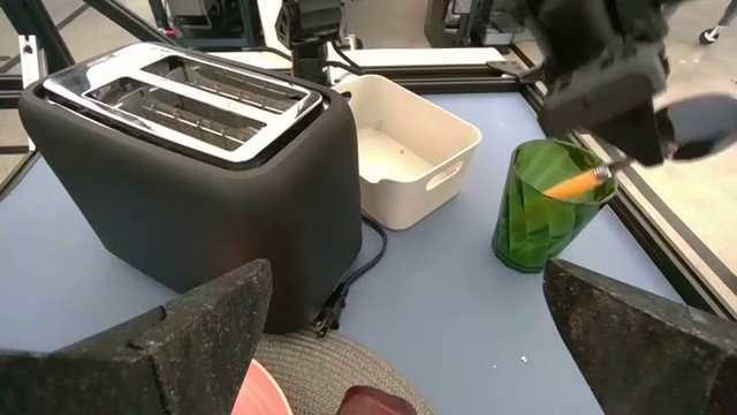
<question>Depth of the green cup at (547, 206) from the viewer?
A: 177 mm
B: 318 mm</question>
<answer>B</answer>
<question>In which direction and by how much should the end effector translate sideways to align with the green cup at (547, 206)?
A: left 142 mm
B: right 142 mm</question>
<answer>B</answer>
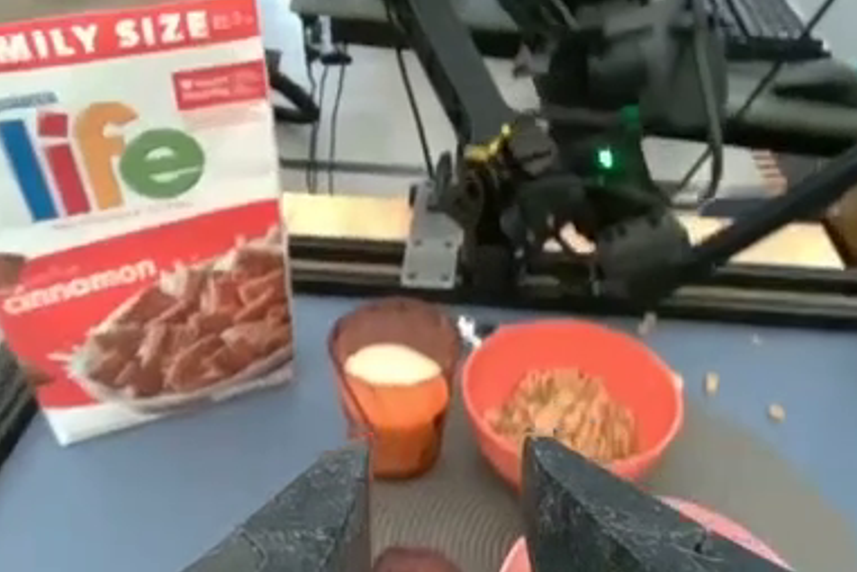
<question>Depth of the small cup from the viewer?
A: 707 mm
B: 460 mm
C: 1086 mm</question>
<answer>B</answer>
<question>In which direction and by how much should the end effector translate sideways to align with the small cup? Use millimeters.</question>
<answer>Left 12 mm</answer>
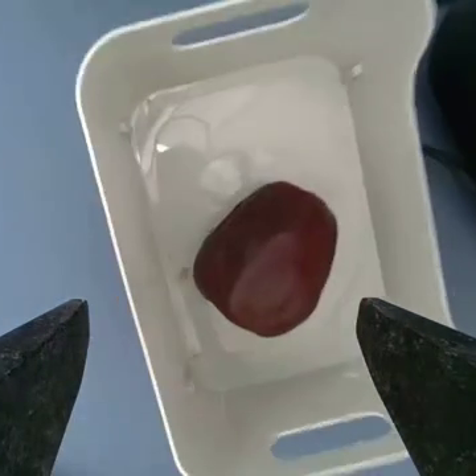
<question>Depth of the fruit from the viewer?
A: 192 mm
B: 92 mm</question>
<answer>A</answer>
<question>In which direction and by how much should the end effector translate sideways to align with the white container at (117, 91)?
A: left 47 mm
B: right 47 mm</question>
<answer>A</answer>
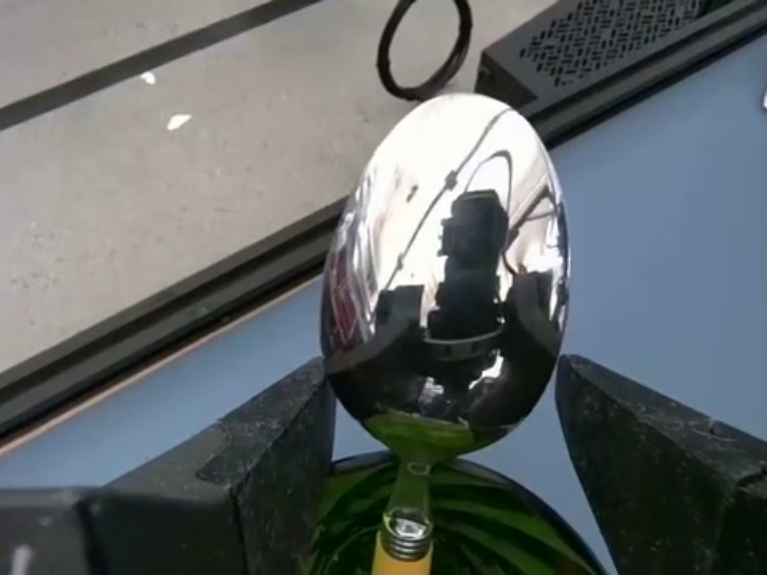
<question>Depth of the orange-handled spoon at (443, 288) from the viewer?
A: 94 mm
B: 188 mm</question>
<answer>A</answer>
<question>In which direction and by how much should the end effector translate sideways to align with the orange-handled spoon at (443, 288)? Use millimeters.</question>
<answer>Left 4 mm</answer>
